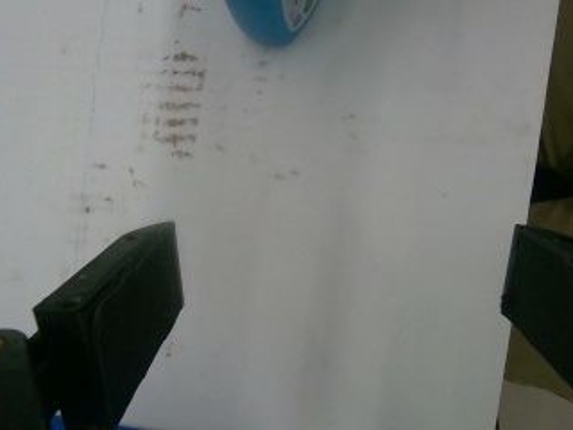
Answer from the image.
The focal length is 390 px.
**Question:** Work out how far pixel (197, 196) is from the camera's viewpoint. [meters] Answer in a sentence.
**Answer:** Relative to the camera, pixel (197, 196) sits at a depth of 0.267 m.

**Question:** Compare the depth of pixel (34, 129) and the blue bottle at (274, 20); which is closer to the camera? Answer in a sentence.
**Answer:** Of the two, pixel (34, 129) and the blue bottle at (274, 20), the one nearest the camera is the blue bottle at (274, 20).

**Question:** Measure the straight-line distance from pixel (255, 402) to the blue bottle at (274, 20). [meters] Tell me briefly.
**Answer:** Straight-line distance, pixel (255, 402) to the blue bottle at (274, 20): 0.241 m.

